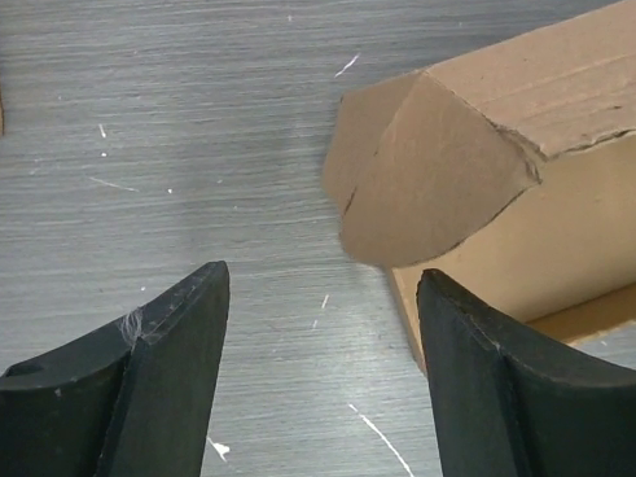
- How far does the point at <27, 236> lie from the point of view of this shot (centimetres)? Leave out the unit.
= 36.9
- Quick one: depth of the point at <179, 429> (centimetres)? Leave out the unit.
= 10.4
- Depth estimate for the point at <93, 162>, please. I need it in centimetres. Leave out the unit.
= 37.0
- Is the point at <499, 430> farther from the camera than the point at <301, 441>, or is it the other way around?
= point at <301, 441>
